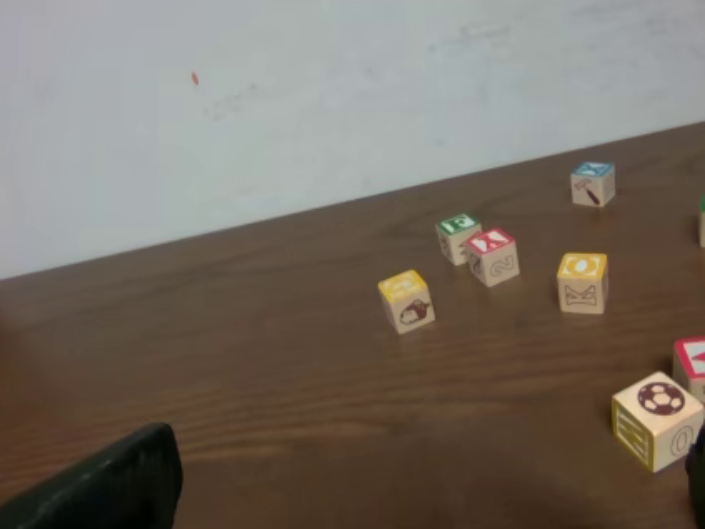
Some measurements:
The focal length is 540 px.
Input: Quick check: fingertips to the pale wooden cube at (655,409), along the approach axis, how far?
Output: Still 13 centimeters.
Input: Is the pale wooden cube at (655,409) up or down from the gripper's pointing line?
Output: Shift down.
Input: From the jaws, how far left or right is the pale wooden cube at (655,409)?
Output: Roughly 11 centimeters right.
